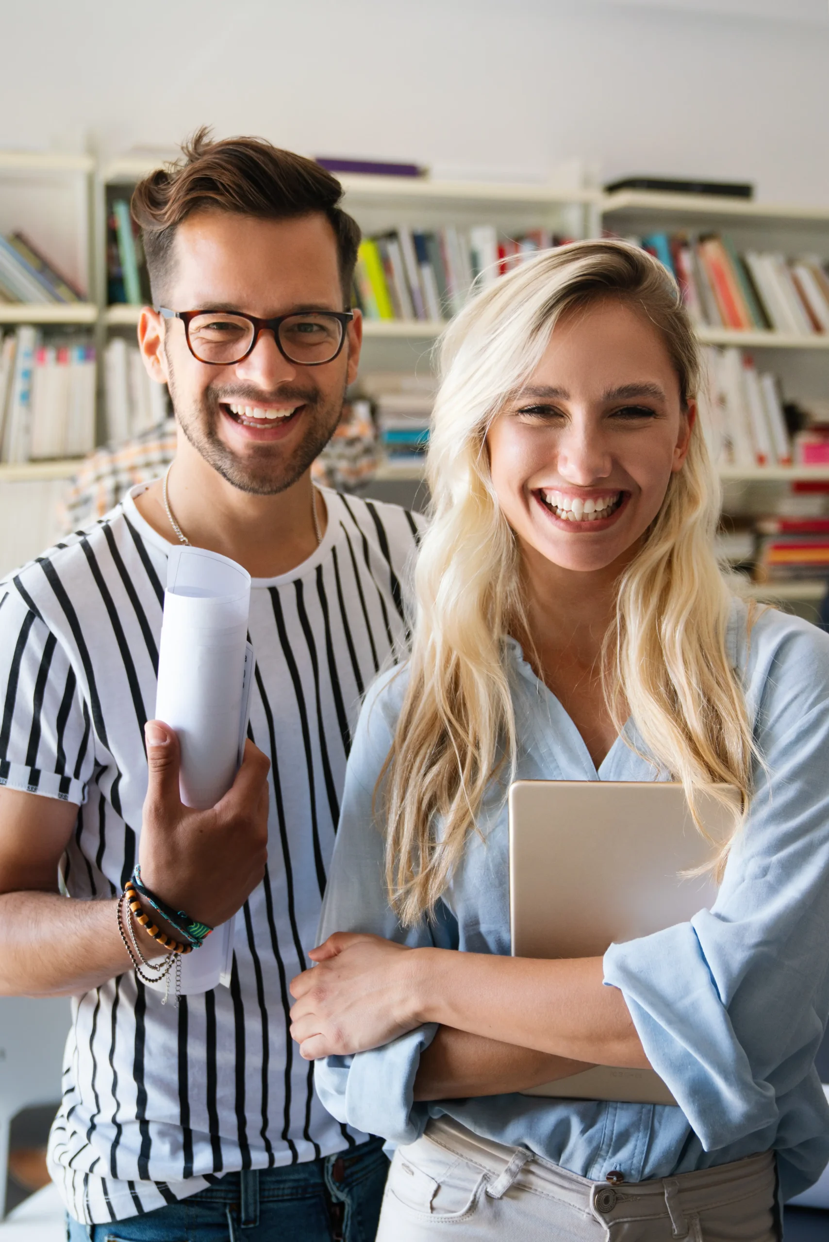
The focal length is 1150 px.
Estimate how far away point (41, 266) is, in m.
3.734
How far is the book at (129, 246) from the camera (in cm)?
376.4
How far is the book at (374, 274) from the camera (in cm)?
401.6
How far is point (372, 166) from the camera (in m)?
3.900
